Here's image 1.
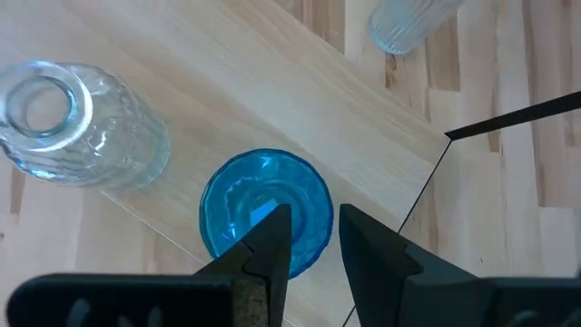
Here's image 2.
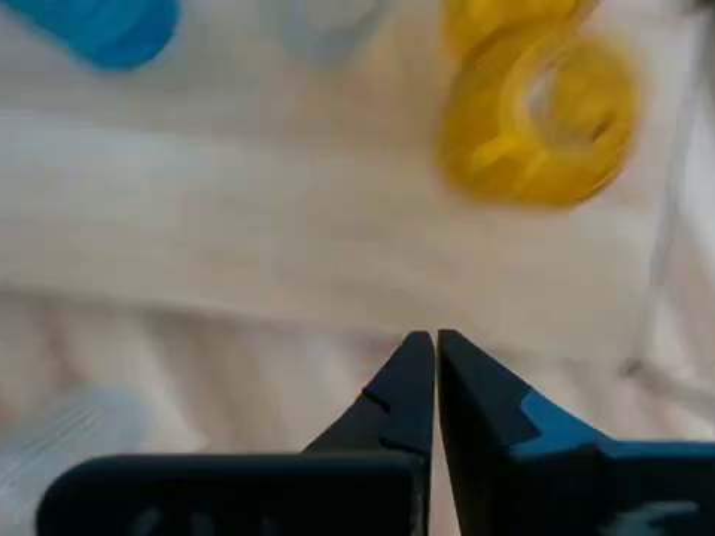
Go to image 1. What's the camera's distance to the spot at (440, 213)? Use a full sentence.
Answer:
The distance from the camera to the spot at (440, 213) is 295 mm.
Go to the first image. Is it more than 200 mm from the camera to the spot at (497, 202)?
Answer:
Yes.
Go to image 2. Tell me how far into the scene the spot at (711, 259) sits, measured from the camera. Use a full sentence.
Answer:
In camera coordinates, the spot at (711, 259) has a depth of 304 mm.
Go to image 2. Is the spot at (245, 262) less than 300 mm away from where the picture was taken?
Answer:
Yes.
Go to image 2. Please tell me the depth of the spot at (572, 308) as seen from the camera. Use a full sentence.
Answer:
The spot at (572, 308) appears at a camera distance of 259 mm.
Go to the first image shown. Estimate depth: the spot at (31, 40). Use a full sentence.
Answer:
The distance between the lens and the spot at (31, 40) is 205 mm.
